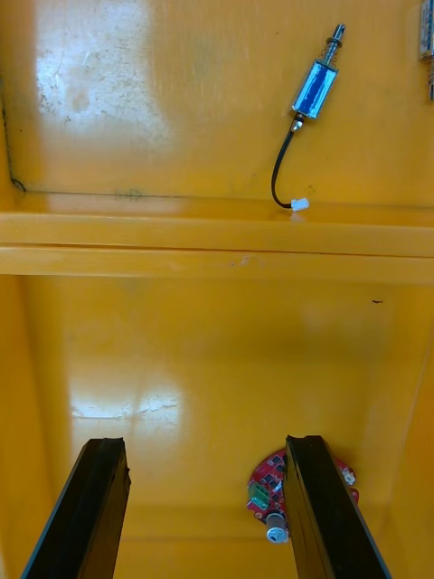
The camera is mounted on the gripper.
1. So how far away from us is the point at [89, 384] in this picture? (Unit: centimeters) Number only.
27.3
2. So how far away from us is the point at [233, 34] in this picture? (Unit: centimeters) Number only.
20.5
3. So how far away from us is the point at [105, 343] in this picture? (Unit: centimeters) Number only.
26.2
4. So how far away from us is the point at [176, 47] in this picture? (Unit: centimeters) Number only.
20.7
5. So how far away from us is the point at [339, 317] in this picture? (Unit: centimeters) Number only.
26.0
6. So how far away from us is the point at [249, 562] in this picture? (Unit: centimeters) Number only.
31.2
